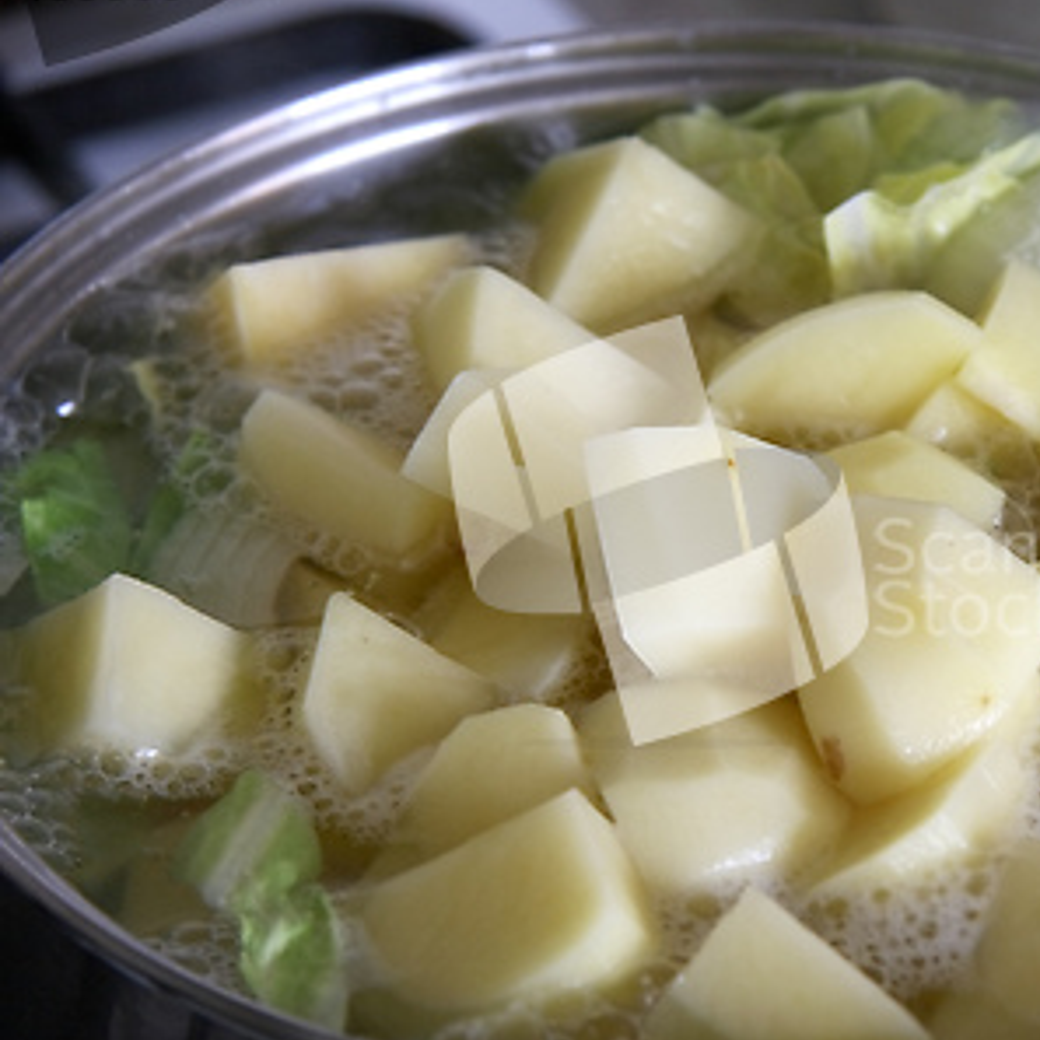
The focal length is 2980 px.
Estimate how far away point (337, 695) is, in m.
0.44
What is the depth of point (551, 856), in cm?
40.6
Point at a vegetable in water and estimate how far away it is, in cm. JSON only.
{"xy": [271, 898], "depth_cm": 41.7}
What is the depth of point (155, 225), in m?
0.51
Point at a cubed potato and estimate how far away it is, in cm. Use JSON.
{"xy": [929, 649], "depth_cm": 42.9}
